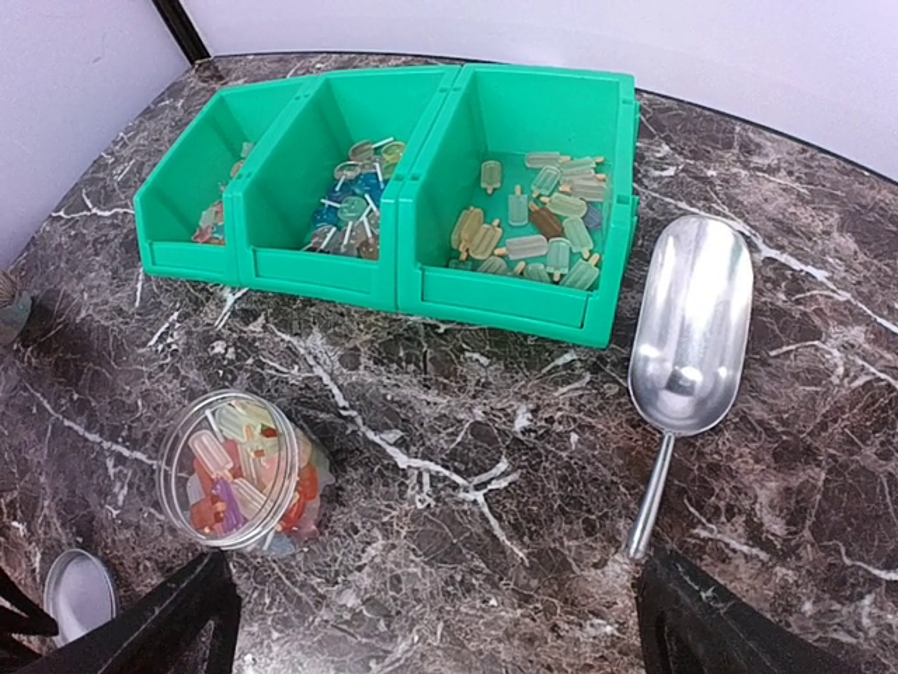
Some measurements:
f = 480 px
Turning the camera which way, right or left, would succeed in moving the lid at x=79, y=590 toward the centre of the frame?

Left.

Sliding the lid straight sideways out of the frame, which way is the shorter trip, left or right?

Left.

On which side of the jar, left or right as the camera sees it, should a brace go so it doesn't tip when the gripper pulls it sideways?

Right.

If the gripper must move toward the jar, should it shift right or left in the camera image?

Left.

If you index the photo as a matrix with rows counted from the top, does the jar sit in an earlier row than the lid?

Yes.

